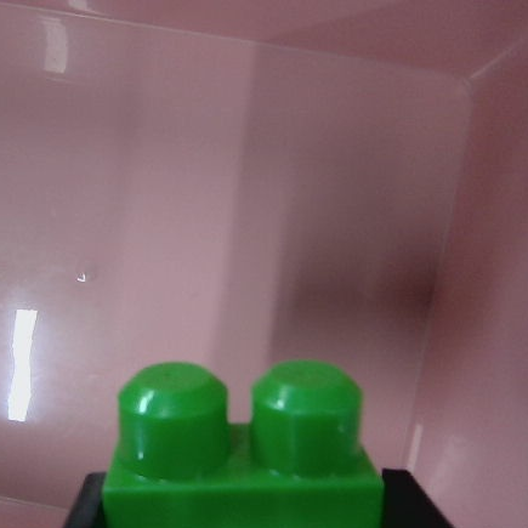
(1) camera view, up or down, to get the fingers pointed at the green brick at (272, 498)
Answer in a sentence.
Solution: In my own camera frame, to point at the green brick at (272, 498) I have to go up.
